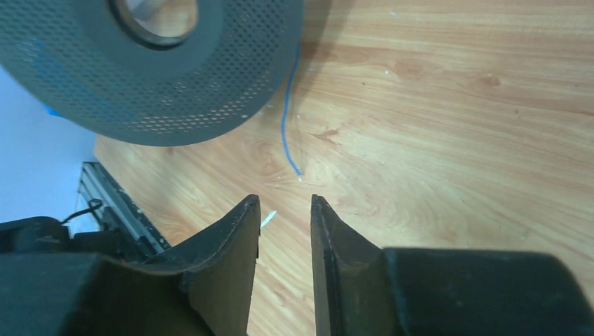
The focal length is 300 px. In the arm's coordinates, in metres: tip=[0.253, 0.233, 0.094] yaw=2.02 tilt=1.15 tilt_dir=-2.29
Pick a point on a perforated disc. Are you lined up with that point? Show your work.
Perforated disc: at (167, 94)
Spot straight below the gripper: (364, 202)
Gap right in the picture ≈ -0.093 m
Gap up in the picture ≈ 0.075 m
Picture right, in the arm's axes = (cos(yaw), sin(yaw)) = (cos(2.02), sin(2.02)) = (-0.434, 0.901)
Picture up, in the arm's axes = (-sin(yaw), cos(yaw)) = (-0.901, -0.434)
Move = gap right × picture right + gap up × picture up = -0.093 × (-0.434, 0.901) + 0.075 × (-0.901, -0.434) = (-0.027, -0.116) m
Goal = tip + move = (0.253, 0.233) + (-0.027, -0.116) = (0.226, 0.117) m
Length of the move = √((-0.027)² + (-0.116)²) = 0.119 m
Lined up (within 0.02 m)? 0.119 ≥ 0.02, so no
